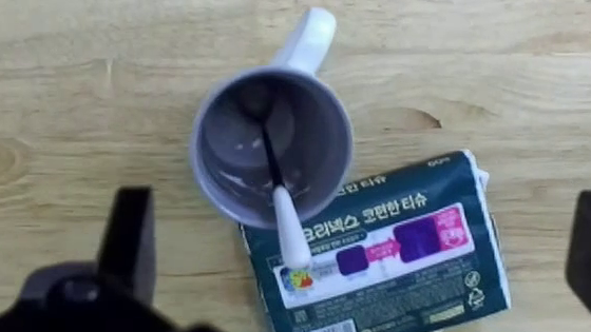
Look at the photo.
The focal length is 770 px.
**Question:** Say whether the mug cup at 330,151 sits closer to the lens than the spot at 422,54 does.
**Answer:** Yes

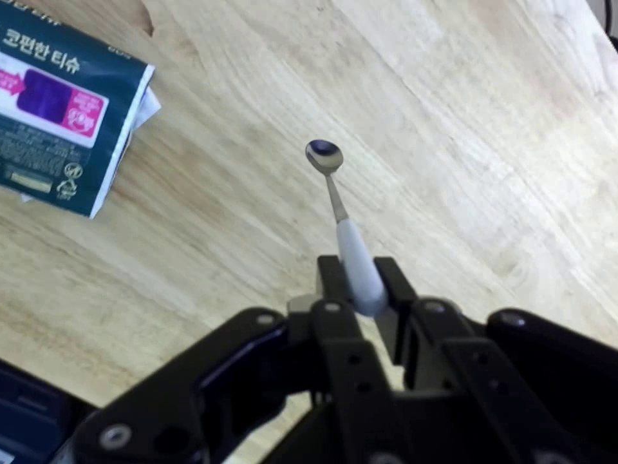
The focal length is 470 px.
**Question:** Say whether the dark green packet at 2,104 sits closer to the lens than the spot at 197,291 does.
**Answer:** Yes

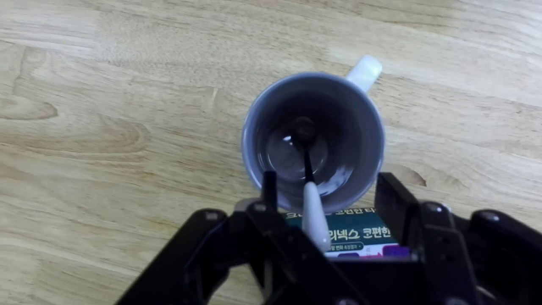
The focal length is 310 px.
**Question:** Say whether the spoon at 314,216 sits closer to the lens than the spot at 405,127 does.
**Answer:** Yes

